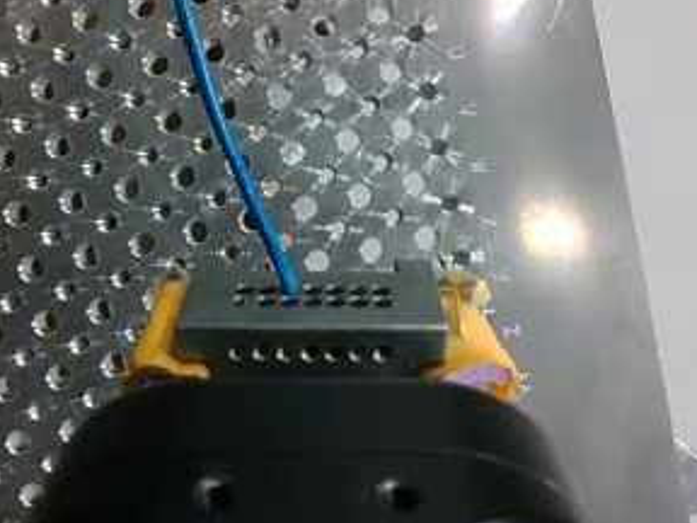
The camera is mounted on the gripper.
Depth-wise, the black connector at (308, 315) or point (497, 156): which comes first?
The black connector at (308, 315)

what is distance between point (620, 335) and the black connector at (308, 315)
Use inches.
8.0 inches

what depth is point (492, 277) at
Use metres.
0.277 metres

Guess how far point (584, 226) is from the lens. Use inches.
10.9 inches

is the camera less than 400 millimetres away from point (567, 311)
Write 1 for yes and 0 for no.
1

